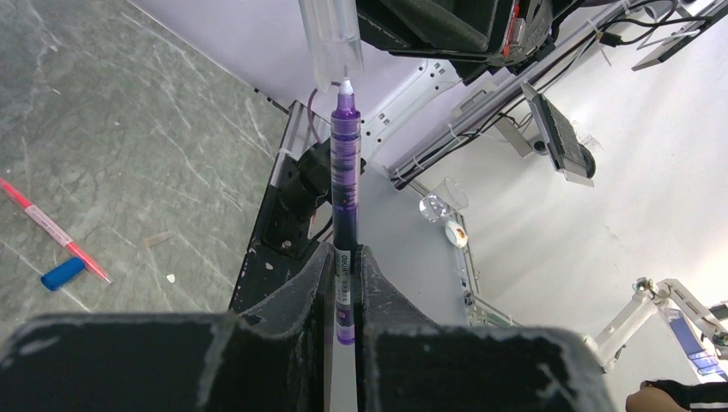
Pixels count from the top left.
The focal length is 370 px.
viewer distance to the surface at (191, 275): 427 mm
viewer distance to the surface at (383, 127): 517 mm
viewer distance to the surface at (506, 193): 1210 mm
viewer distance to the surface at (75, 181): 393 mm
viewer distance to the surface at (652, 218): 1347 mm
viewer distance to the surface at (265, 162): 621 mm
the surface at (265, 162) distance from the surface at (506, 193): 863 mm
